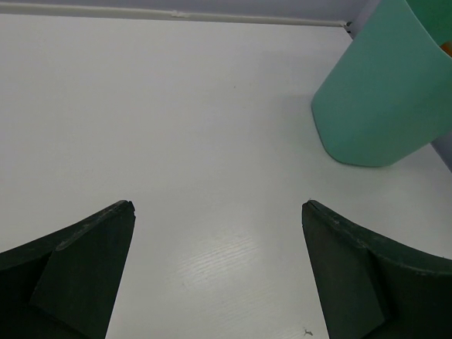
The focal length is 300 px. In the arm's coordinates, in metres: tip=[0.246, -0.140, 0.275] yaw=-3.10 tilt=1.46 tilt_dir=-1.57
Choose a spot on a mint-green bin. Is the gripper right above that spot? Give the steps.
Mint-green bin: at (395, 93)
Going straight down, the gripper lands at: (155, 297)
Gap right in the image ≈ 0.291 m
Gap up in the image ≈ 0.263 m
Image right, in the arm's axes = (cos(yaw), sin(yaw)) = (cos(-3.10), sin(-3.10)) = (-0.999, -0.042)
Image up, in the arm's axes = (-sin(yaw), cos(yaw)) = (0.042, -0.999)
Move = gap right * image right + gap up * image up = 0.291 * (-0.999, -0.042) + 0.263 * (0.042, -0.999) = (-0.280, -0.275) m
Target = tip + move = (0.246, -0.140) + (-0.280, -0.275) = (-0.034, -0.415) m
Length of the move = sqrt((-0.280)^2 + (-0.275)^2) = 0.392 m
Lined up (within 0.02 m)? 0.392 >= 0.02, so no
